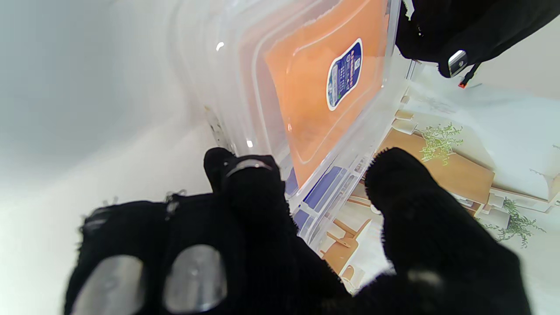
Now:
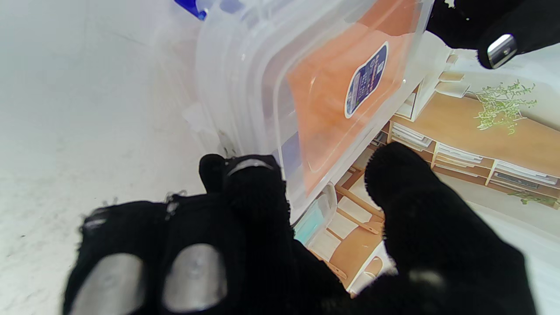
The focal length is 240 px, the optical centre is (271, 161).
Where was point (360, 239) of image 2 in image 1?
[337, 251]
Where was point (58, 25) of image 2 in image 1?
hidden
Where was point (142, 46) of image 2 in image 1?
hidden
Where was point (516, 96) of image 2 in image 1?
[449, 135]
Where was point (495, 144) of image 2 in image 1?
[434, 173]
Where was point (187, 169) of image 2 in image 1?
hidden
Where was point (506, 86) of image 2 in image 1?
[442, 127]
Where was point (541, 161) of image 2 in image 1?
[464, 187]
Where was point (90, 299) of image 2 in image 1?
on the gripper
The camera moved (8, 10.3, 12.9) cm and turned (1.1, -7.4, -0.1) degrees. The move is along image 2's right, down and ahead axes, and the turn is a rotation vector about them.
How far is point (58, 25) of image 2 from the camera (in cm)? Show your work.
Match in image 1: hidden, so can't triangulate
Depth by eye ≈ 9.7 cm
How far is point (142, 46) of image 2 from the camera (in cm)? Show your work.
Match in image 1: hidden, so can't triangulate
Depth by eye ≈ 12.4 cm
